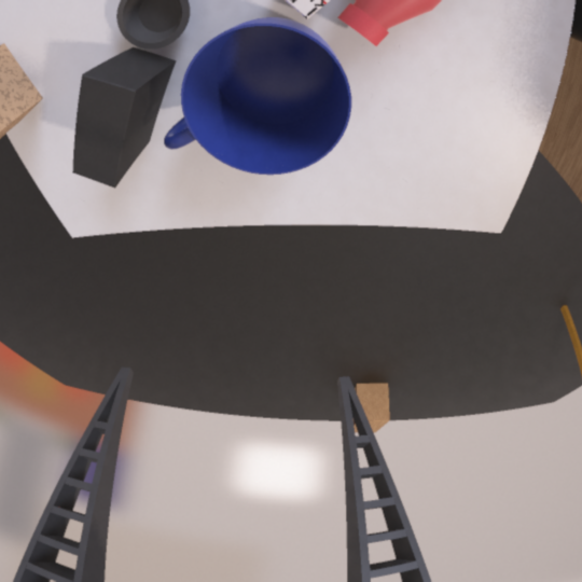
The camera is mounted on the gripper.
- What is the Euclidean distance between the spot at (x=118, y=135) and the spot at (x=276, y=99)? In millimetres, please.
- 115 millimetres.
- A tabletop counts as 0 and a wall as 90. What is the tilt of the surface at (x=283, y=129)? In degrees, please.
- 86°.
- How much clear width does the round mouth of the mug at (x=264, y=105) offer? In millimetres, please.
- 88 millimetres.
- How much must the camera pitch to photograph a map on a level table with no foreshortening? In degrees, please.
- 54°.
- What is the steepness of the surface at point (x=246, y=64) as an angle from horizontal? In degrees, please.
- 0°.
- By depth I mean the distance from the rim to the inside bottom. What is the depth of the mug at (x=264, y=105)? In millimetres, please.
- 69 millimetres.
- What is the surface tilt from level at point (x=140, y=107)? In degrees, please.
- 90°.
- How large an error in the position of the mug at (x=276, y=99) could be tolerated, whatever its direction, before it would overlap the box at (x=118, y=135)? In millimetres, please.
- 21 millimetres.
